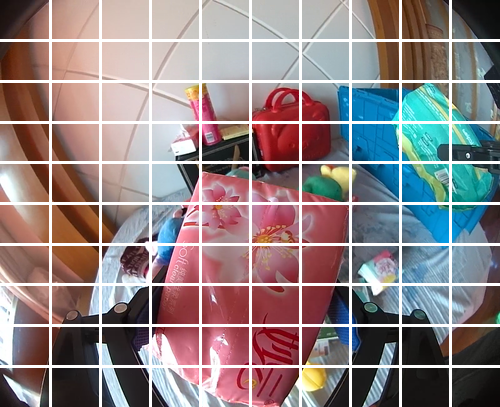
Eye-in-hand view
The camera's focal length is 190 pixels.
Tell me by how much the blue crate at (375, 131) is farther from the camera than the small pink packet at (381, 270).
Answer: Roughly 110 mm farther from the camera.
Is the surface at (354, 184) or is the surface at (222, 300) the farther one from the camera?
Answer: The surface at (354, 184), it's more distant.
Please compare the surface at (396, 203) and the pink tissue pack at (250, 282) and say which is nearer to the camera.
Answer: I'd say the pink tissue pack at (250, 282).
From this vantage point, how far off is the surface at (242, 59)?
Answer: 534 mm from the camera.
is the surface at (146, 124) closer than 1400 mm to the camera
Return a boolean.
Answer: true
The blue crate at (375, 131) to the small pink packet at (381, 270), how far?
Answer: Roughly 380 mm in a straight line.
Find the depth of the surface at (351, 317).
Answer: I'd estimate 64 mm.
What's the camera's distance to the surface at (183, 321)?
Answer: 76 mm.
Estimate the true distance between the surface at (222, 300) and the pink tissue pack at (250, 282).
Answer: It's about 15 mm.
